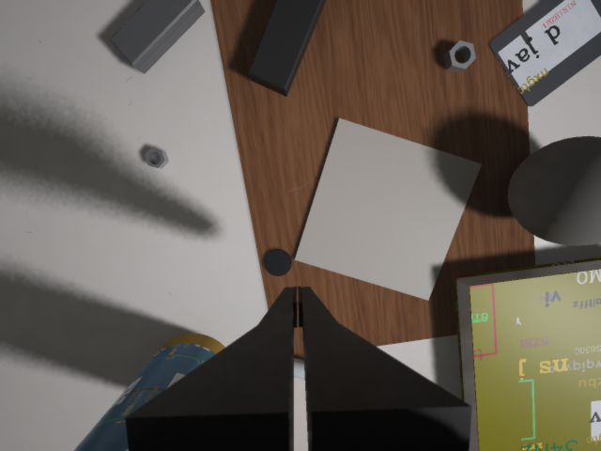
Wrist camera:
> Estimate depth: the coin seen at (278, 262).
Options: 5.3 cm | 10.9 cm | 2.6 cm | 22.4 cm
22.4 cm
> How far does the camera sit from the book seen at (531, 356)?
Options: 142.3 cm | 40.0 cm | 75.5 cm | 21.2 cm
21.2 cm
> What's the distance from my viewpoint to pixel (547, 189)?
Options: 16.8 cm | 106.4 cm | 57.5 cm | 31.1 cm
16.8 cm
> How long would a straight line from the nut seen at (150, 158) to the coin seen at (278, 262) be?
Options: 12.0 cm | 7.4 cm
12.0 cm
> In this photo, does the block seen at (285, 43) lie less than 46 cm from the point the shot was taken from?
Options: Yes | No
Yes
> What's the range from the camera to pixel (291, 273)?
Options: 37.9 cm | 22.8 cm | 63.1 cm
22.8 cm
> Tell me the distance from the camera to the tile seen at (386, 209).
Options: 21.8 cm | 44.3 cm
21.8 cm
